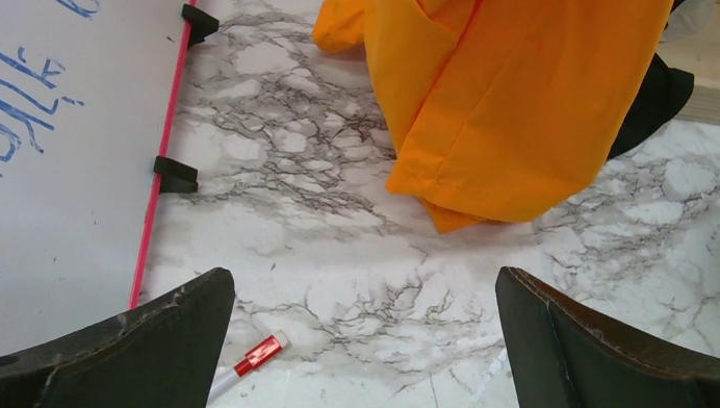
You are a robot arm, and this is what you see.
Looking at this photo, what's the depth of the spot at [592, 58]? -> approximately 23.8 cm
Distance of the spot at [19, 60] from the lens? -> approximately 28.0 cm
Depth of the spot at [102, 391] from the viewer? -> approximately 8.0 cm
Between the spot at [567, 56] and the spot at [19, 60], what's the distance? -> approximately 31.8 cm
